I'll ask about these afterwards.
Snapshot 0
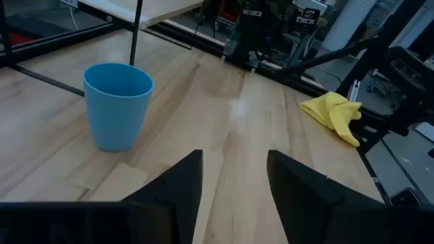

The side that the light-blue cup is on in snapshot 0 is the left.
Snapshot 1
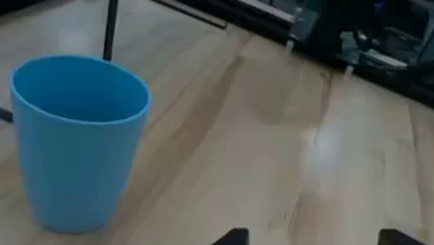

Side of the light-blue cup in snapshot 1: left.
